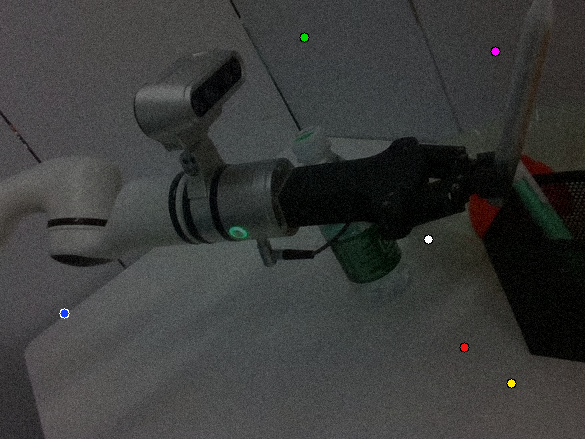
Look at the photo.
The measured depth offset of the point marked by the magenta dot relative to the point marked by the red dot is 14.2 cm.
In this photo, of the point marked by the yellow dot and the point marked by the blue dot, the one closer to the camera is the point marked by the yellow dot.
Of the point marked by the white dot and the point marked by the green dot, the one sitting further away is the point marked by the green dot.
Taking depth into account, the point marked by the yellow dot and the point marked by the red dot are 5.2 cm apart.
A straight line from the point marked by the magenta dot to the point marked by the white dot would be 20.7 cm long.
